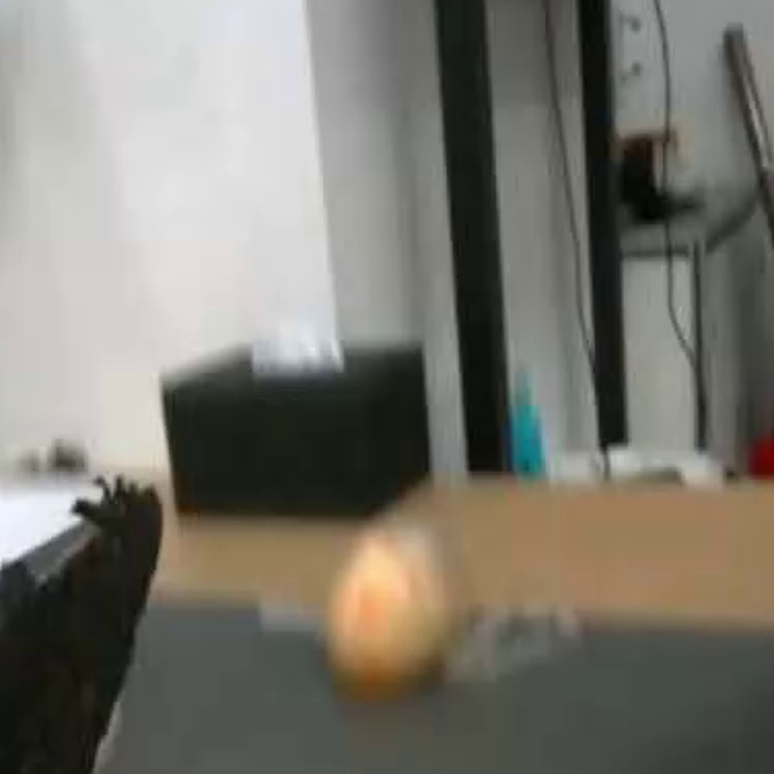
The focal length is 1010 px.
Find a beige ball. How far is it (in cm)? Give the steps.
Location: (390, 620)
Opposite edges: (325, 625), (452, 600)
Apparent span = √((452 − 325)² + (625 − 600)²) = 129 px
True span ≈ 7.3 cm
Depth = focal length × true span / apparent span = 1010 × 7.3 / 129 = 57.2 cm
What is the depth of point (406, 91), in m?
1.055
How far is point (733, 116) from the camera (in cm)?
289.8
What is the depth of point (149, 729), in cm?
56.6
